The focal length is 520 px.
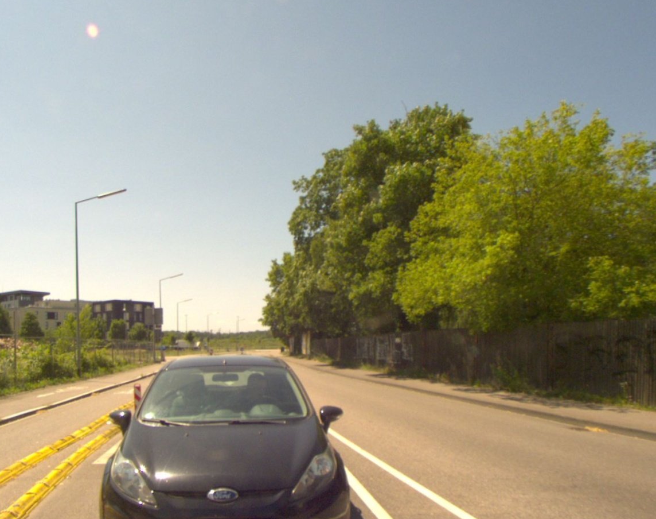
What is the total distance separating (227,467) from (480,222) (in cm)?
1369

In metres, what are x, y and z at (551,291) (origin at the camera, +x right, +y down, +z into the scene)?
(5.76, 0.96, 15.23)

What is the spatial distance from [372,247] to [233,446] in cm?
1903

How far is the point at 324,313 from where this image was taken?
36.0m

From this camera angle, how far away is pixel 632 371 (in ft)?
43.9

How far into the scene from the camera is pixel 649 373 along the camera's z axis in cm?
1293

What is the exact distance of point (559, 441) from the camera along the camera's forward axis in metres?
9.90

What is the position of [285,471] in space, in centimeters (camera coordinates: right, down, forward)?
(-28, 135, 320)

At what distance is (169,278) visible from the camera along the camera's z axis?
169 ft

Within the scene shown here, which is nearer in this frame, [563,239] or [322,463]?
[322,463]

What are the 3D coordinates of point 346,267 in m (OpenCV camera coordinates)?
(0.70, 0.48, 28.05)

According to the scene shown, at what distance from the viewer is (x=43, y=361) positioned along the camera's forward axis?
63.3ft

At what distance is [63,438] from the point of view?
865 cm

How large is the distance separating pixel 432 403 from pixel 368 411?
3.24m

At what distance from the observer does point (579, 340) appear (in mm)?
15052

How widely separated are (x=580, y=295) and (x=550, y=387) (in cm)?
288

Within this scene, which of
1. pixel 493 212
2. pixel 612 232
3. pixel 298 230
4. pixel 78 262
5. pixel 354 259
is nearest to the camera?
pixel 612 232

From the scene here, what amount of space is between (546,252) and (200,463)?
14083mm

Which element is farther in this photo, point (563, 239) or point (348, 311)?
point (348, 311)

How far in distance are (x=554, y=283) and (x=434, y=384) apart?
21.1 feet

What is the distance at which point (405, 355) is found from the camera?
25590 mm

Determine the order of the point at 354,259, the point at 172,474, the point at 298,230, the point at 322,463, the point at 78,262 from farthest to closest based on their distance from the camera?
the point at 298,230 > the point at 354,259 > the point at 78,262 > the point at 322,463 > the point at 172,474

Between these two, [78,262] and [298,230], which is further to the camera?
[298,230]
